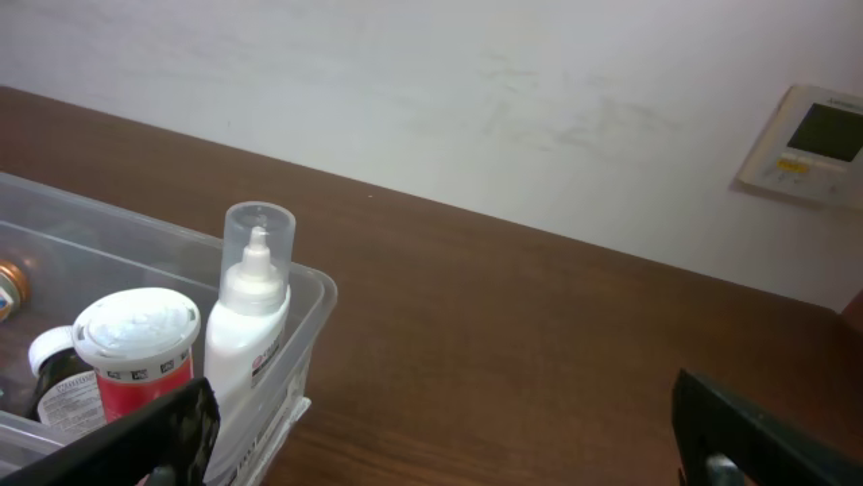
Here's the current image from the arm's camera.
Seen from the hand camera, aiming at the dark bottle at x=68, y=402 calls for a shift down.
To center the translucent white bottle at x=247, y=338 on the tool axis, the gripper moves 0.078 metres left and 0.044 metres down.
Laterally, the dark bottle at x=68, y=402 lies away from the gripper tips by 0.178 metres left.
